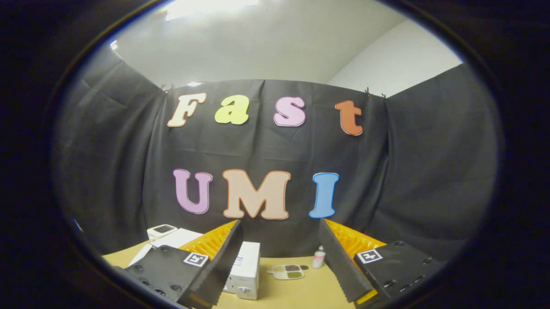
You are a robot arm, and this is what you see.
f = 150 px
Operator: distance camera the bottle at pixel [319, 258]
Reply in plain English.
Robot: From the look of it, the bottle at pixel [319, 258] is 56.0 centimetres from the camera.
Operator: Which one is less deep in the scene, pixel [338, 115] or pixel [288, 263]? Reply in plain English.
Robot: Depth-wise, of pixel [338, 115] and pixel [288, 263], the nearer is pixel [288, 263].
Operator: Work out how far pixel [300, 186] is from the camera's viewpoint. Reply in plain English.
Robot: Pixel [300, 186] sits 75.3 centimetres from the camera.
